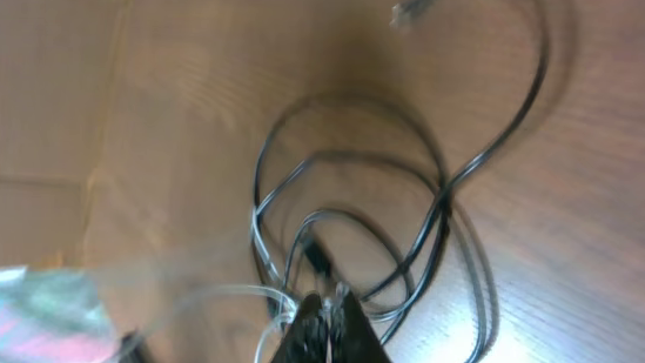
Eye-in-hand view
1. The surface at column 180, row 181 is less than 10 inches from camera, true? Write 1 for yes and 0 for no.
0
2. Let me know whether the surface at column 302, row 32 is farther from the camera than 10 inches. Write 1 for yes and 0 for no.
1
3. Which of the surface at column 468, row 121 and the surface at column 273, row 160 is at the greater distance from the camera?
the surface at column 273, row 160
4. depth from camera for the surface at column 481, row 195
9.6 inches
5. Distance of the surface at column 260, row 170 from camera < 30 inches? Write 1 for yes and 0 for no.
1
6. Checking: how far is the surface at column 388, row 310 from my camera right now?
11.3 inches
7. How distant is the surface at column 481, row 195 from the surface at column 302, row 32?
9.4 inches
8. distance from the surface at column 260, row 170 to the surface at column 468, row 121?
9.0 inches
